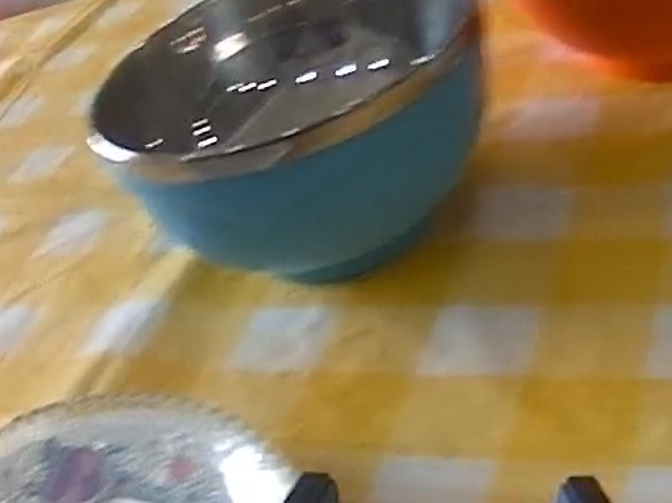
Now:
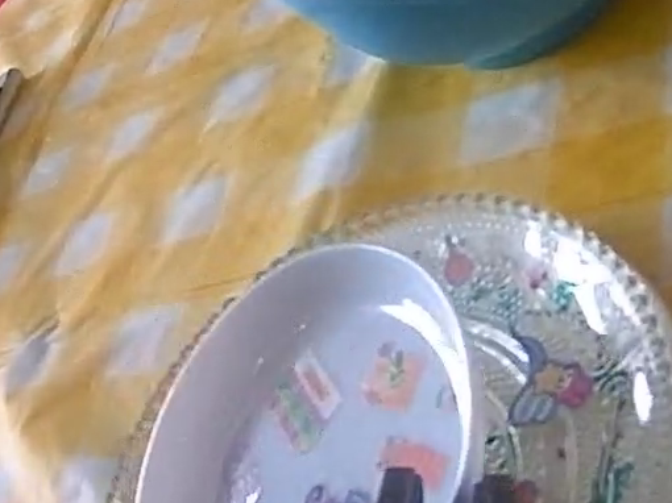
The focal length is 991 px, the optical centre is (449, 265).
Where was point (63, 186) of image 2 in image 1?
out of view
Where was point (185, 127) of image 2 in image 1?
[20, 245]
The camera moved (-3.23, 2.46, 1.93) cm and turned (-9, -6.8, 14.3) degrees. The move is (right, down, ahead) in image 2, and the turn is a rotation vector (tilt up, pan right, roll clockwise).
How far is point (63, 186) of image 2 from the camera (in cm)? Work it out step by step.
Match in image 1: out of view, so can't triangulate
Depth ≈ 42.6 cm
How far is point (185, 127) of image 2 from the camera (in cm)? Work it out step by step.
Match in image 1: (20, 245)
Lens distortion: too large to triangulate
Depth ≈ 39.4 cm
